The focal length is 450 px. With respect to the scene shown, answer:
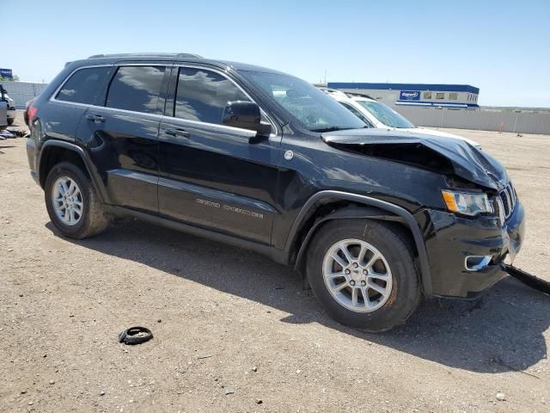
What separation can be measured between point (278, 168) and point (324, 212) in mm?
479

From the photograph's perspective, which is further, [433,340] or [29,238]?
[29,238]

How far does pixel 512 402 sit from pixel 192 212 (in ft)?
8.84

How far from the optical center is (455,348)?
3.09 m

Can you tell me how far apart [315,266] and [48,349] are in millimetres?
1869

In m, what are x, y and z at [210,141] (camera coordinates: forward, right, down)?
(3.71, -0.54, -0.54)

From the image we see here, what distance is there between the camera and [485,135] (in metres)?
31.9

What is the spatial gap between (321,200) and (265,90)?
3.66ft

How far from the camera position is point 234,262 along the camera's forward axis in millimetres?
4434

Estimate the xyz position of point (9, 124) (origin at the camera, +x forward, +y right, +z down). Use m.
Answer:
(13.84, -8.27, -2.55)

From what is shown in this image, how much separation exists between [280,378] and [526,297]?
8.44 feet

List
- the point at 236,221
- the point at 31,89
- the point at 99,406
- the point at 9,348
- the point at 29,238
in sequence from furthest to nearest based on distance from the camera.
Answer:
the point at 31,89 > the point at 29,238 > the point at 236,221 > the point at 9,348 > the point at 99,406

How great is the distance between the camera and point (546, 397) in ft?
8.47

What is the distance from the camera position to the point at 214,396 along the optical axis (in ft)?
8.04

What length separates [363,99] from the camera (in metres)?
9.29

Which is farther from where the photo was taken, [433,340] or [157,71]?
[157,71]

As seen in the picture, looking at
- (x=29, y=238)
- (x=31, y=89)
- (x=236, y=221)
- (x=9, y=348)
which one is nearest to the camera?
(x=9, y=348)

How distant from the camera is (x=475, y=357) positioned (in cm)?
297

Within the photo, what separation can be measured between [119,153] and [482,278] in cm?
331

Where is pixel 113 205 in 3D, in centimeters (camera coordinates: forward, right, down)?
(448, -163, -1)

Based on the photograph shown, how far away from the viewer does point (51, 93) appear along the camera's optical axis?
4910 mm

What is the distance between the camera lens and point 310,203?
3238mm
